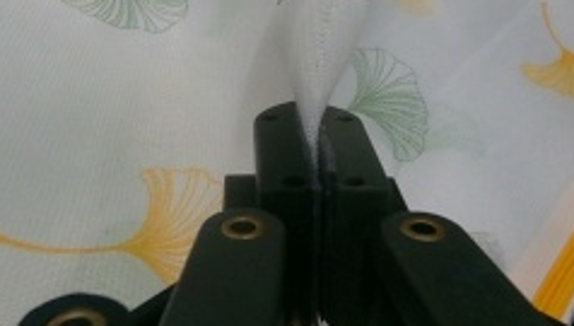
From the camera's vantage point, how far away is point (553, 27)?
0.786 feet

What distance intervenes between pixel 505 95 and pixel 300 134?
0.446 feet

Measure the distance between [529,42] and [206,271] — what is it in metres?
0.211

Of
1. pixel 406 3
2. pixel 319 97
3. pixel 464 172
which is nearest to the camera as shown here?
pixel 319 97

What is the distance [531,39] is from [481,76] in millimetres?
37

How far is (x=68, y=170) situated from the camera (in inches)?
7.01

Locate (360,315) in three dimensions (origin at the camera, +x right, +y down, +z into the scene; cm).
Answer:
(1.3, 2.6, 9.0)

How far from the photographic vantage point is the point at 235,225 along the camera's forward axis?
8.3 cm

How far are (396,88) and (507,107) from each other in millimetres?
45

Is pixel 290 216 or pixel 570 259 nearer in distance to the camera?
pixel 290 216

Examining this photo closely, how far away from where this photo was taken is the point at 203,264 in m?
0.072

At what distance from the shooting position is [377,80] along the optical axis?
0.693 feet

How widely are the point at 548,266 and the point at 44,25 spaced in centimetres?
21.1

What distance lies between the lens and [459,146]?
0.649ft

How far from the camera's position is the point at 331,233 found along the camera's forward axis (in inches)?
3.48

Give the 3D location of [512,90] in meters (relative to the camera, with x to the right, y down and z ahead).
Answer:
(0.092, -0.029, 0.216)

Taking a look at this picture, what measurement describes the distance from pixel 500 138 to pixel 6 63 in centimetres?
19.3

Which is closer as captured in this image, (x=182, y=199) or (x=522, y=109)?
(x=182, y=199)

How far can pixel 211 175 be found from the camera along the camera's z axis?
18.2cm

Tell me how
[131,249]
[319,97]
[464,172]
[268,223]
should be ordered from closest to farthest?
1. [268,223]
2. [319,97]
3. [131,249]
4. [464,172]

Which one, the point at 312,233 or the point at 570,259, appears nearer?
the point at 312,233

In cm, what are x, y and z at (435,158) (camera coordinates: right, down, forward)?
(5.4, -0.2, 19.4)

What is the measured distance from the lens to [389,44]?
0.732ft
